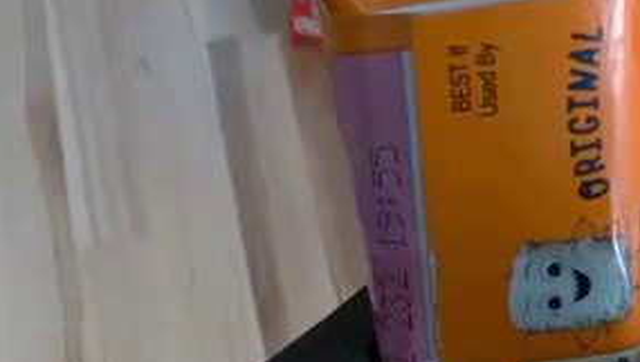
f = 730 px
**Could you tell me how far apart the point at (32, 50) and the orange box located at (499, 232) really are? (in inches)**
Around 17.0 inches

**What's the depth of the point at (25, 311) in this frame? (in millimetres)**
Around 412 millimetres

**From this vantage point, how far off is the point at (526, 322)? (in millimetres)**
Around 80 millimetres

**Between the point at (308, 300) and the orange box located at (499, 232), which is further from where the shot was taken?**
The point at (308, 300)

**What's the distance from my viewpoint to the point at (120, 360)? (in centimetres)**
Around 40.5 centimetres

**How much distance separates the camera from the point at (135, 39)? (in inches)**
Around 18.3 inches

